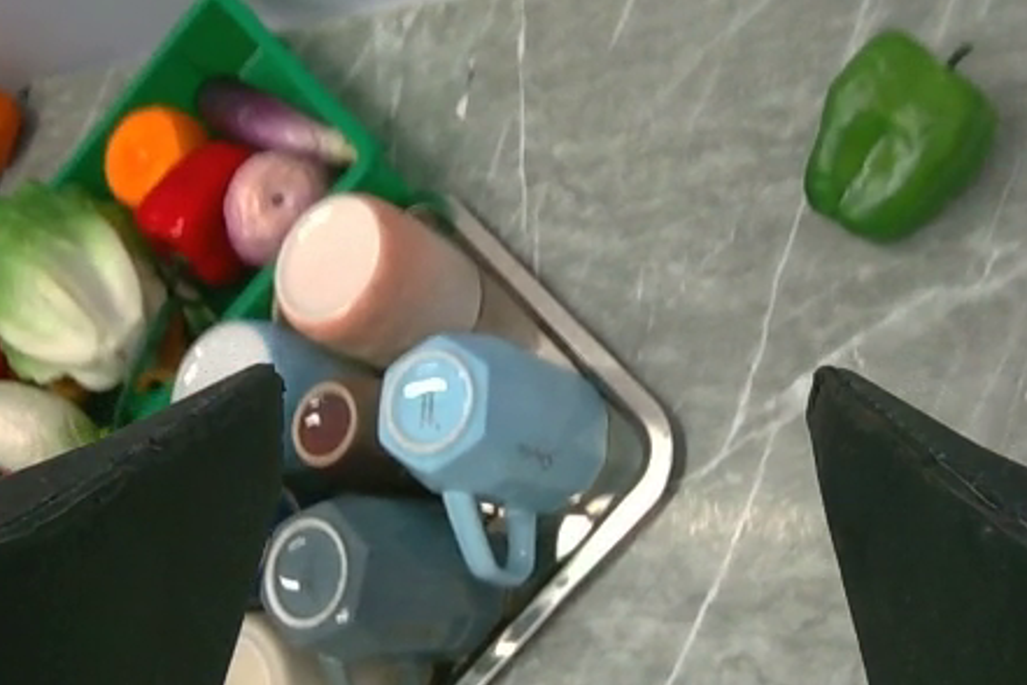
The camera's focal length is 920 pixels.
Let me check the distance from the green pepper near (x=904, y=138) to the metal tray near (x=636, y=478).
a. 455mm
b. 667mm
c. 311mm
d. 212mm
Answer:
d. 212mm
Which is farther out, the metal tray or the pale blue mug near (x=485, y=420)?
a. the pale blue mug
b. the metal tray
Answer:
b. the metal tray
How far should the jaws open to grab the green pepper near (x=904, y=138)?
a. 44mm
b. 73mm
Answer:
b. 73mm
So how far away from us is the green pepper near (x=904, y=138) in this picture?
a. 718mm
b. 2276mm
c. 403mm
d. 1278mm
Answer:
c. 403mm
